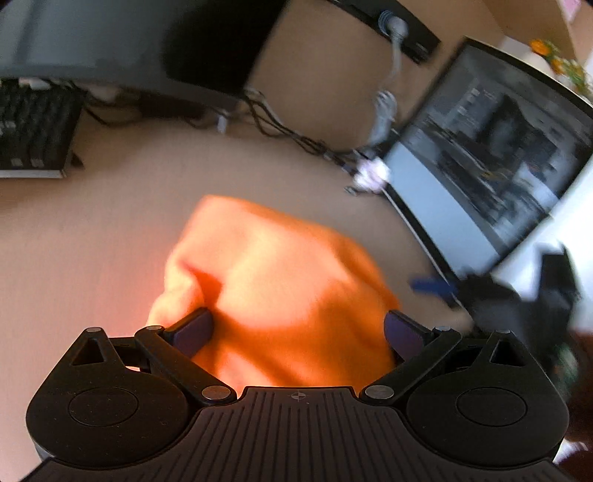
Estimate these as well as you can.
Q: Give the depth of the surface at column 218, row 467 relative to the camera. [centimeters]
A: 3.6 cm
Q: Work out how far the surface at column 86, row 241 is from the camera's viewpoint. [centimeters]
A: 18.0 cm
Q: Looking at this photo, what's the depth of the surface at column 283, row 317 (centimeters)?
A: 11.9 cm
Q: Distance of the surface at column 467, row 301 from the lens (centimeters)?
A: 22.4 cm
